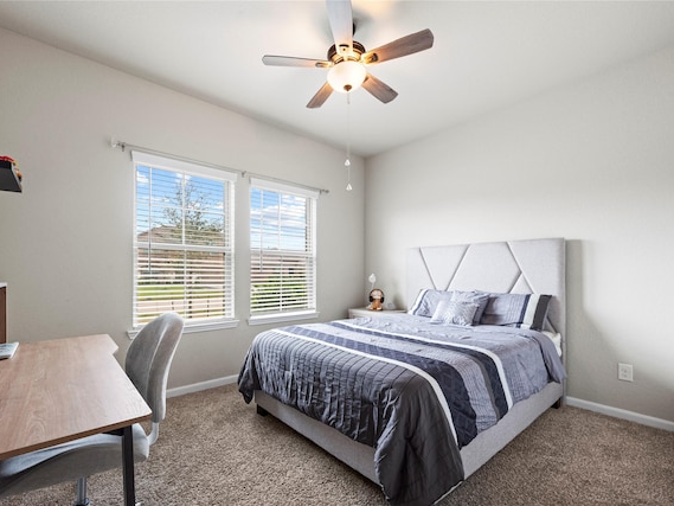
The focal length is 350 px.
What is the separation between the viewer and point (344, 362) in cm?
202

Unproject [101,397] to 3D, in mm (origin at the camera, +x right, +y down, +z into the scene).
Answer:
(-772, 473, 1110)

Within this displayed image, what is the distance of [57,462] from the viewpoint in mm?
1156

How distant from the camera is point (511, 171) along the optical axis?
3.50m

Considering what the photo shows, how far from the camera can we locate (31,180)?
243 cm

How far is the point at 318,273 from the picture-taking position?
4318 mm

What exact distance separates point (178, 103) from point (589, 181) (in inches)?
145

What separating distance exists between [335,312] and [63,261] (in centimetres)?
291

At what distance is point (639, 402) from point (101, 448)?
11.6 ft

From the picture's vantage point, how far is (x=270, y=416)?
2.70 m

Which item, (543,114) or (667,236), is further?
(543,114)

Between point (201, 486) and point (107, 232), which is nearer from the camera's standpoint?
point (201, 486)

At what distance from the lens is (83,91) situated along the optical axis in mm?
2661

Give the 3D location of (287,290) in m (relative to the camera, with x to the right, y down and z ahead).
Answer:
(-0.59, 0.45, 4.06)

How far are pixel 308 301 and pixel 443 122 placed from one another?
257 centimetres

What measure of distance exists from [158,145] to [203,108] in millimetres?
605

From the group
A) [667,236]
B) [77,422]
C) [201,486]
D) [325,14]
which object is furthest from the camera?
[667,236]

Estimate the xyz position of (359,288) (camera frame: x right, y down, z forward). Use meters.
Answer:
(0.30, 0.49, 4.82)

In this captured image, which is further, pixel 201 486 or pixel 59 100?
pixel 59 100

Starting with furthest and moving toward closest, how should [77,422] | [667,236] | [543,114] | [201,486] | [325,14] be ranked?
[543,114], [667,236], [325,14], [201,486], [77,422]

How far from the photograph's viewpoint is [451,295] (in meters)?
3.57

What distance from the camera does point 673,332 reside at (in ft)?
8.65

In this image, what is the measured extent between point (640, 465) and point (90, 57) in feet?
15.4
